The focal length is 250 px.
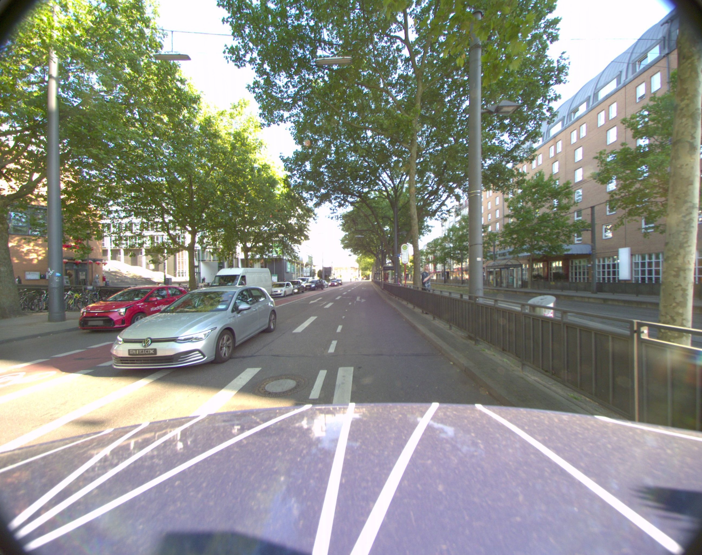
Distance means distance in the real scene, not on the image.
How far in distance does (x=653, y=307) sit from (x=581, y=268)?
90.3ft

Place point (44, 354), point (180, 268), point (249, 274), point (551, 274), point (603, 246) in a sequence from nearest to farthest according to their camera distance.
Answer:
point (44, 354)
point (249, 274)
point (603, 246)
point (551, 274)
point (180, 268)

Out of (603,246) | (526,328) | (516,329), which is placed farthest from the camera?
(603,246)

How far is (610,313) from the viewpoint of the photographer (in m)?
11.0

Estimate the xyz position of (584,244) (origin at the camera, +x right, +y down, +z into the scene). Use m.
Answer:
(29.79, -4.53, 31.69)

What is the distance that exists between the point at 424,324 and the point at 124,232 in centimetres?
2862

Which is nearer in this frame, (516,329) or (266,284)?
(516,329)

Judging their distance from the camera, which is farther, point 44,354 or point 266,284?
point 266,284

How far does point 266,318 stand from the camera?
6727 millimetres

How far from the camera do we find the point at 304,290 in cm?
3141

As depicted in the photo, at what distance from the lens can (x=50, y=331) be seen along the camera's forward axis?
8447mm

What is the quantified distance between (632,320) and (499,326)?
9.48 meters

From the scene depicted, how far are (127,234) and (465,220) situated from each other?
134ft

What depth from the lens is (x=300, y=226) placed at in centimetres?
3071

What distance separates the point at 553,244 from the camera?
73.5ft

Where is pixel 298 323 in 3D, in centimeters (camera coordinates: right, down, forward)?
(-206, 166, 934)

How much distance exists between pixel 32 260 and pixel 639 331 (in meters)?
48.3

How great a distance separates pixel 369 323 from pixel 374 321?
37cm

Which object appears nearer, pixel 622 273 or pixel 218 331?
pixel 218 331

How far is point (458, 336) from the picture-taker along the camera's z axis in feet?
19.1

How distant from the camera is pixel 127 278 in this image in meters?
46.6

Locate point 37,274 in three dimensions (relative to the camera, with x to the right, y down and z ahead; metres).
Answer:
(-35.00, -0.65, 27.38)

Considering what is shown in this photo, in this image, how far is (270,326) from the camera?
736 cm
